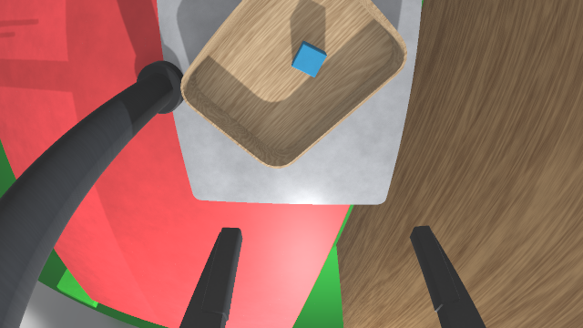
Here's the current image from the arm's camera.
**is the spot at [230, 77] more distant from the lens than the cube near [309, 58]**
yes

**What's the depth of the bin near [280, 94] in this frame? Reply in plain English.**
Depth: 40.1 cm.

**How far back from the lens is the spot at [65, 242]? Reply in plain English.**
Around 71.6 cm.

**Tell me how far into the scene the spot at [221, 86] sits, measured from the camera. Reply in plain English.**
39.5 cm.

**What's the straight distance from the cube near [309, 58] over to the bin near [280, 94]? Reply in plain English.**
Best guess: 8.5 cm.

